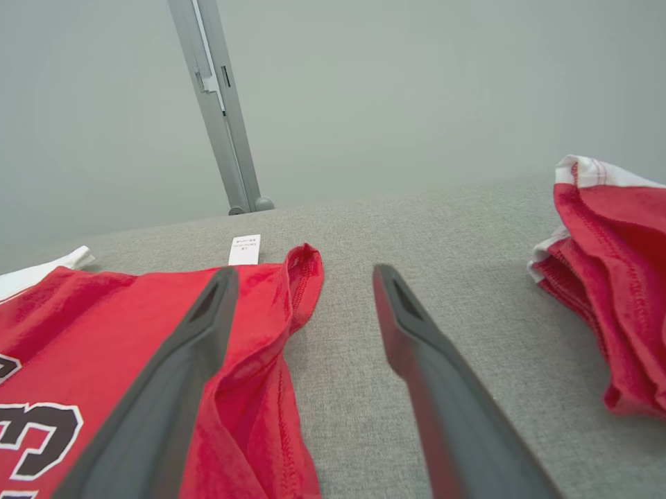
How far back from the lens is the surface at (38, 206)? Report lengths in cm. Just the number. 67.8
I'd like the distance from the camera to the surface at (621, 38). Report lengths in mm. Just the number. 633
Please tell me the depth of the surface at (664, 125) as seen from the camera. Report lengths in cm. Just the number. 72.9
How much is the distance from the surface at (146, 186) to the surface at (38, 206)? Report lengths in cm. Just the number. 25.9
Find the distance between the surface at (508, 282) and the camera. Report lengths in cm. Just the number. 26.6
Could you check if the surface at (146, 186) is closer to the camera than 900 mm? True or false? True.
